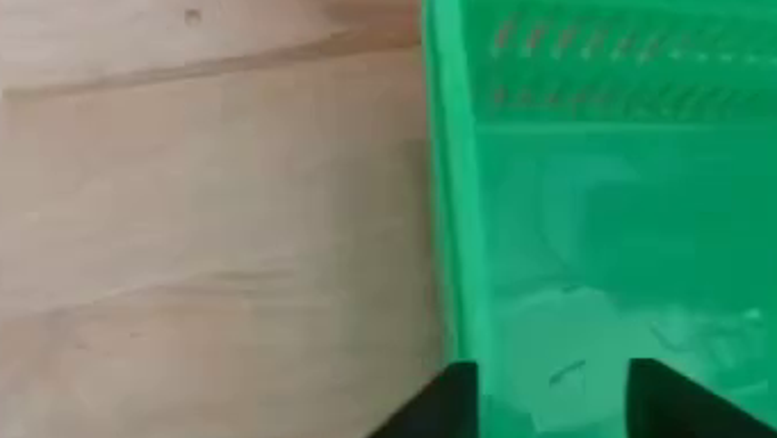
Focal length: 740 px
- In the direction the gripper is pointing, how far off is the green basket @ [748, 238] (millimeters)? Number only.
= 92
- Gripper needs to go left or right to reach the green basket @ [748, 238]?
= right
